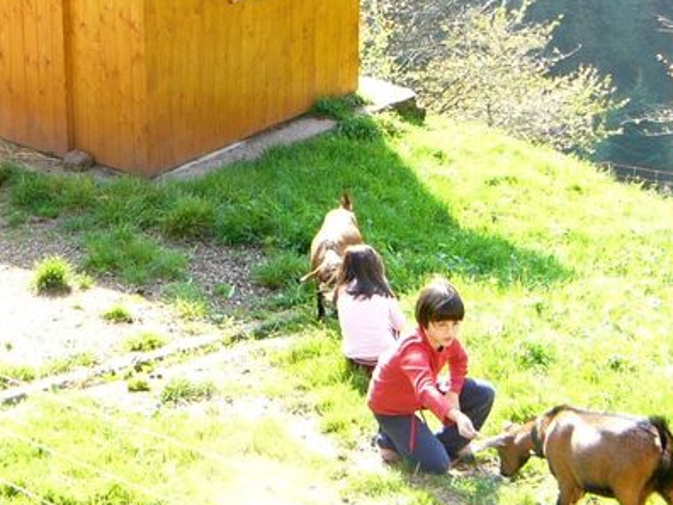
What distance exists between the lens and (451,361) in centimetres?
693

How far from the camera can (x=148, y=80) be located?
37.1 ft

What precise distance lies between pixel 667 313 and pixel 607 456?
3.60 meters

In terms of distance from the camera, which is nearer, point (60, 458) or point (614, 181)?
point (60, 458)

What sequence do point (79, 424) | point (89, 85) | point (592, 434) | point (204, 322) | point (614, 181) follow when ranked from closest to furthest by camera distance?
1. point (592, 434)
2. point (79, 424)
3. point (204, 322)
4. point (89, 85)
5. point (614, 181)

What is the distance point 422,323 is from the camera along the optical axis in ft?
22.2

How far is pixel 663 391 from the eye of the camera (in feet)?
25.2

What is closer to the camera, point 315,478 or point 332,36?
point 315,478

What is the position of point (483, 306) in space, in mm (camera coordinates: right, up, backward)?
(892, -326, -9235)

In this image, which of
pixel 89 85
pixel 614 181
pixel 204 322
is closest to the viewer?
pixel 204 322

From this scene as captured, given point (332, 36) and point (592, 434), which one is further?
point (332, 36)

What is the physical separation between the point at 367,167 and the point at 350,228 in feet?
10.9

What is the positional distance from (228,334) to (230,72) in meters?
3.94

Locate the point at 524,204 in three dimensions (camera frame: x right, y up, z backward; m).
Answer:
(1.53, 0.40, -12.34)

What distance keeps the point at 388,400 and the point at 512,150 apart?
7.60 m

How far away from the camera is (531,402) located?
7.62 metres

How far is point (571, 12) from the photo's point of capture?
224 ft

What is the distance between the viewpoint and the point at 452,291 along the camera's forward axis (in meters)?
6.69

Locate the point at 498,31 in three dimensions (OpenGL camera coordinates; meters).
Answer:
(3.89, 5.31, -35.68)

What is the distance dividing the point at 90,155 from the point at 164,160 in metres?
0.62

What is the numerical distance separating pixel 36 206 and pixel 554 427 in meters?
5.76

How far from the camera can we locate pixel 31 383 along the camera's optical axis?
25.8 ft

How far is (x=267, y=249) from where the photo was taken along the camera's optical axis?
10.3 meters
